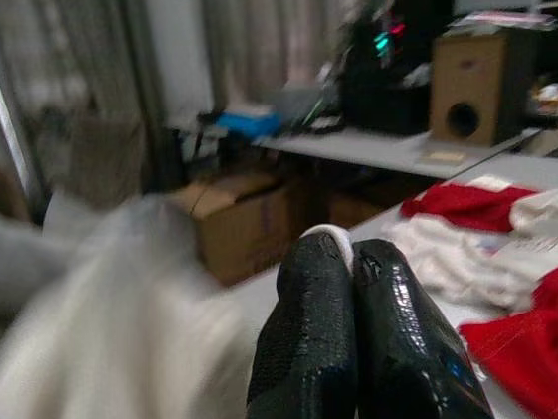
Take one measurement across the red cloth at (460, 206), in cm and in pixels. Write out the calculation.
Real size: about 19.7 cm
Edges: (403, 204), (510, 209)
Apparent size = sqrt((510 - 403)^2 + (209 - 204)^2) = 107 px
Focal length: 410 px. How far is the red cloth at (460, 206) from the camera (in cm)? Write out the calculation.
Depth = focal length * real size / apparent size = 410 * 19.7 / 107 = 75.5 cm
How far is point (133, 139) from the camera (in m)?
1.076
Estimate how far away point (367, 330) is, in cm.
6.5
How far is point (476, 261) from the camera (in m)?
0.596
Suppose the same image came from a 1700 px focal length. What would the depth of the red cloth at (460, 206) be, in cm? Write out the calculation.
Depth = focal length * real size / apparent size = 1700 * 19.7 / 107 = 313.0 cm
